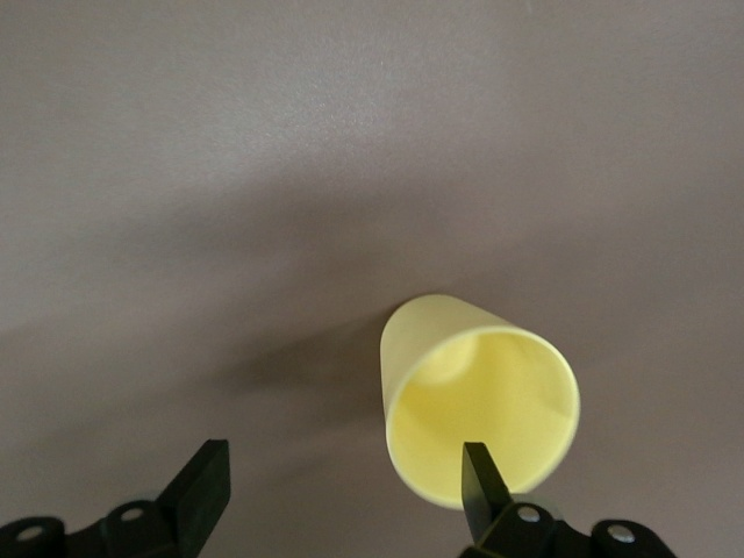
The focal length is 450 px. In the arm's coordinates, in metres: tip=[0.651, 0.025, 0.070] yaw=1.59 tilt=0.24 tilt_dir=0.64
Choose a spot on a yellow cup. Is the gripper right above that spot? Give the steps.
Yellow cup: pixel (469, 377)
Where the gripper would land: (334, 359)
Offset right in the picture ≈ 0.071 m
Offset up in the picture ≈ -0.011 m
Picture right, in the arm's axes = (cos(yaw), sin(yaw)) = (cos(1.59), sin(1.59)) = (-0.019, 1.000)
Picture up, in the arm's axes = (-sin(yaw), cos(yaw)) = (-1.000, -0.019)
Move = offset right · picture right + offset up · picture up = 0.071 · (-0.019, 1.000) + (-0.011) · (-1.000, -0.019) = (0.010, 0.071) m
New position = tip + move = (0.651, 0.025) + (0.010, 0.071) = (0.661, 0.096) m
Length of the move = √(0.010² + 0.071²) = 0.072 m
Lined up (within 0.02 m)? 0.072 ≥ 0.02, so no
